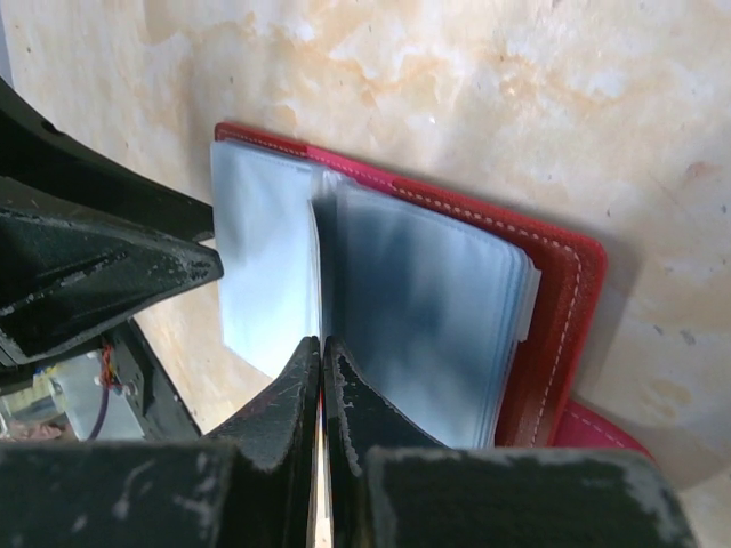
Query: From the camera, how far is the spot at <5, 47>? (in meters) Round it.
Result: 0.50
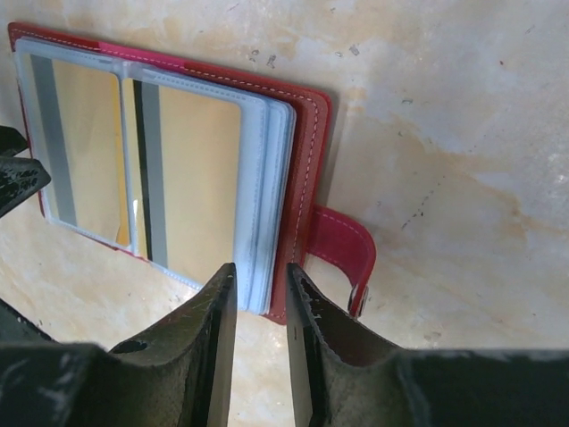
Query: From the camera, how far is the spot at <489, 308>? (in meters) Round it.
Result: 0.13
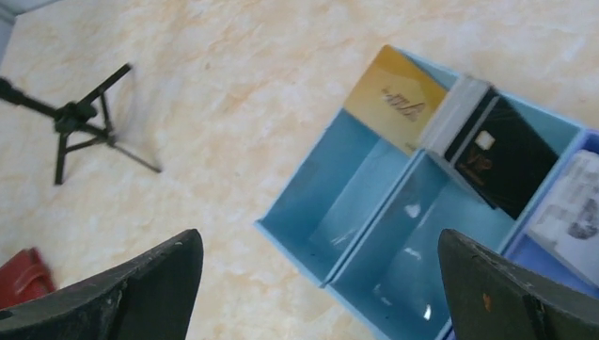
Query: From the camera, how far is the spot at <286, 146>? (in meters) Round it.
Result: 0.41
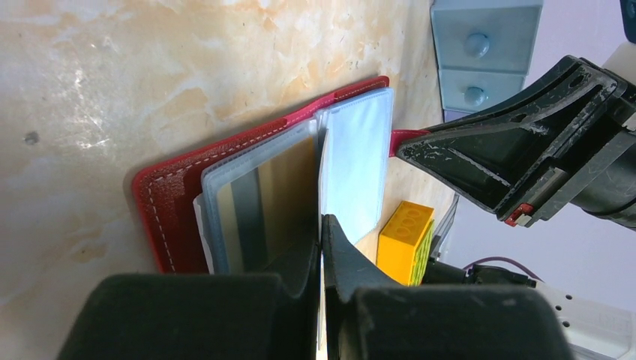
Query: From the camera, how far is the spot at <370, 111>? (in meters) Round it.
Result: 0.18
